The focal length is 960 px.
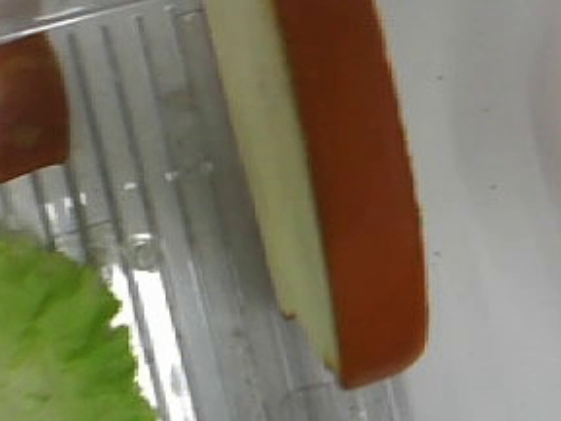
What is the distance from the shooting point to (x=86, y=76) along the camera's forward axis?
12.01 inches

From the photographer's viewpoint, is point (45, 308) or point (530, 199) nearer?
point (45, 308)

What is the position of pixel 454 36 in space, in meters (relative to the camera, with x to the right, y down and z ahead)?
(0.056, -0.056, 0.314)

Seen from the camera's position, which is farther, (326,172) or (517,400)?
(517,400)

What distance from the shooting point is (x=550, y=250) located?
322mm

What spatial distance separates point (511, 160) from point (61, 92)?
0.147m

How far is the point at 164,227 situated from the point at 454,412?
0.371ft

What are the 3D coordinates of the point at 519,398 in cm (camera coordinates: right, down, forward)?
(7.8, 6.2, 32.4)

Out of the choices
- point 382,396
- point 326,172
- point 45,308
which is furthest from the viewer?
point 382,396

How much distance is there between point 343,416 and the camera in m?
0.319

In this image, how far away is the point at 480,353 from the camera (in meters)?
0.322

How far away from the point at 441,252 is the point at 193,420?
0.321 ft

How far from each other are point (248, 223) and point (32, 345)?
79 mm

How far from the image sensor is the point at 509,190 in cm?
31.9

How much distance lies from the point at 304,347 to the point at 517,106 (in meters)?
0.105

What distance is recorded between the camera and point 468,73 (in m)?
0.316

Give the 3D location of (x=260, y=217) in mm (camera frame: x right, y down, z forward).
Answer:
(-6, 2, 296)

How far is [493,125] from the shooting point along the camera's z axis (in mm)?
317

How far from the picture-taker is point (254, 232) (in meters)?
0.312

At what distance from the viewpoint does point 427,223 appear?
31.8cm

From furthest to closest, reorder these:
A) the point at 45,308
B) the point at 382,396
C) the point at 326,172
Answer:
the point at 382,396
the point at 45,308
the point at 326,172

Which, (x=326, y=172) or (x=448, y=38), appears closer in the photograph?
(x=326, y=172)

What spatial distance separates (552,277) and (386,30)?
9.7cm
